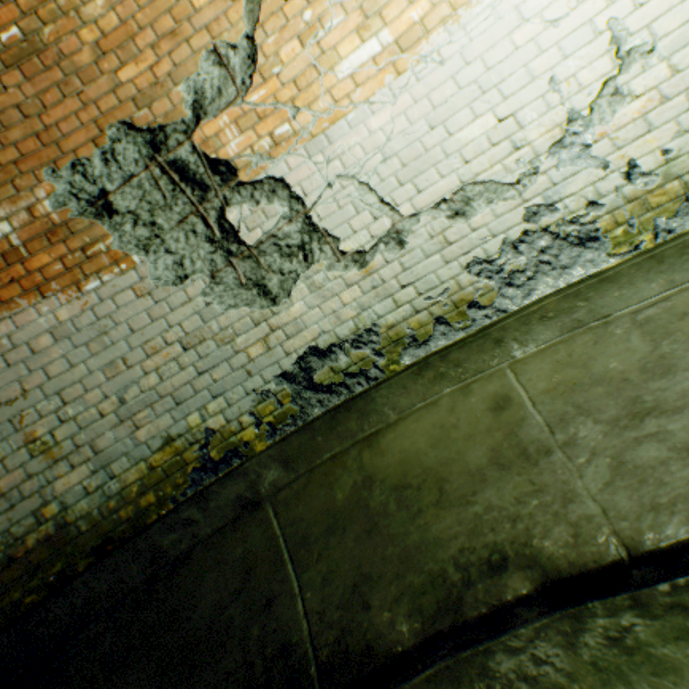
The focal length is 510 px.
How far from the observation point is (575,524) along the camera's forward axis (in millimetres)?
2091

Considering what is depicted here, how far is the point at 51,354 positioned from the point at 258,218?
1568mm

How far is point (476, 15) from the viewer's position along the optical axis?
2.70 meters

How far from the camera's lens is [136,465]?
10.8 ft

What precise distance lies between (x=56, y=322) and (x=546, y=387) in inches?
117

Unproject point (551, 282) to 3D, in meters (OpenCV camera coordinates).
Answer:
(1.22, -0.38, 3.06)

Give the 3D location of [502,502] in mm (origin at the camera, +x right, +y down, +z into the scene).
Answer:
(718, 714, 2439)

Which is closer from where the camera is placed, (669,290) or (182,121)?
(669,290)

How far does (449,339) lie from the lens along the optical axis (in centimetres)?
330

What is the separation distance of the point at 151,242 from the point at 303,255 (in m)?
1.00

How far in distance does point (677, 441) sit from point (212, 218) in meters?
2.77

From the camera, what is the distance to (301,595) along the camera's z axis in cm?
260

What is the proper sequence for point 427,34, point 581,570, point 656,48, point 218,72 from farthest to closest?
point 218,72 > point 427,34 > point 656,48 > point 581,570

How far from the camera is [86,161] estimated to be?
313 cm

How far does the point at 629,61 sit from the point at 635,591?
2.42 metres

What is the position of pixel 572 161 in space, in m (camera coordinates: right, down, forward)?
(1.25, -1.02, 2.80)

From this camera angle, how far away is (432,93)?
2908 mm

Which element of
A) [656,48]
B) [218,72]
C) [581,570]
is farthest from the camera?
[218,72]

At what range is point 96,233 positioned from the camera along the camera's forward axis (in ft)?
10.5

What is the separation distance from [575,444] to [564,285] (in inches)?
39.6

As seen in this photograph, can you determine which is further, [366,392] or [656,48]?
[366,392]

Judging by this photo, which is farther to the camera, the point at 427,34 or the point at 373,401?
the point at 373,401

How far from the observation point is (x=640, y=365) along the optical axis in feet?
8.48
